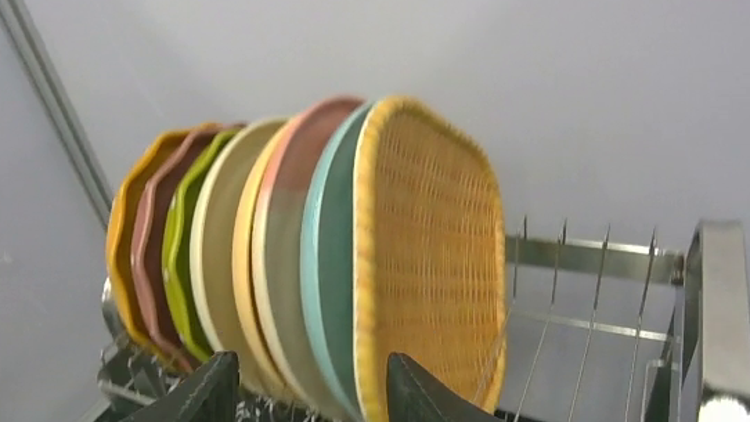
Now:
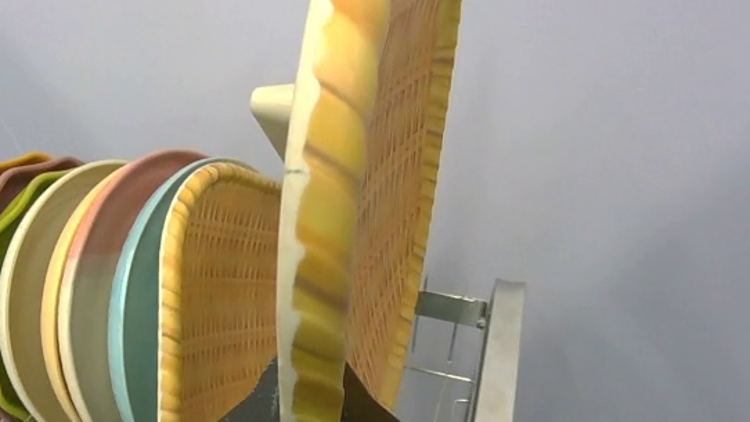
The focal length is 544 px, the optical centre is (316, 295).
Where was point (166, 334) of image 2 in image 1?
[361, 254]
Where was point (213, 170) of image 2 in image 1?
[398, 100]
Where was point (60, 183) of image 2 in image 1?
[241, 136]
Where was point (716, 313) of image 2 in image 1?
out of view
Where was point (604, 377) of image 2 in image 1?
out of view
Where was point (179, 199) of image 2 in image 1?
[370, 123]
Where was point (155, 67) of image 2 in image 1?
[308, 50]
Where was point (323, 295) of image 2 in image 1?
moved
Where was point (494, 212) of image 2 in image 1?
[680, 164]
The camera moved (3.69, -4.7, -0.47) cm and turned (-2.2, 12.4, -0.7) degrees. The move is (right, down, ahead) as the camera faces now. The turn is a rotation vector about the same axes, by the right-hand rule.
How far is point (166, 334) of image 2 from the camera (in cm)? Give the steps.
Same point in image 1: (361, 254)
Lens distortion: small
Without the rotation = (361, 254) rotated by (2.2, -12.4, 0.7) degrees = (243, 232)
Parallax in y = 232 − 334 = -102 px
Pixels from centre = 232 − 295 = -63 px
Depth = (focal length × move down − pixels from centre × move ahead) / parallax = (544 × (-4.7) − (-63) × (-0.47)) / (-102) = (-2556.8 − 29.61) / (-102) = -2586.41 / (-102) = 25.4 cm
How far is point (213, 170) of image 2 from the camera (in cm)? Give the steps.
Same point in image 1: (398, 100)
Lens distortion: small
Without the rotation = (398, 100) rotated by (2.2, -12.4, 0.7) degrees = (282, 78)
Parallax in y = 78 − 170 = -92 px
Pixels from centre = 78 − 295 = -217 px
Depth = (focal length × move down − pixels from centre × move ahead) / parallax = (544 × (-4.7) − (-217) × (-0.47)) / (-92) = (-2556.8 − 101.99) / (-92) = -2658.79 / (-92) = 28.9 cm
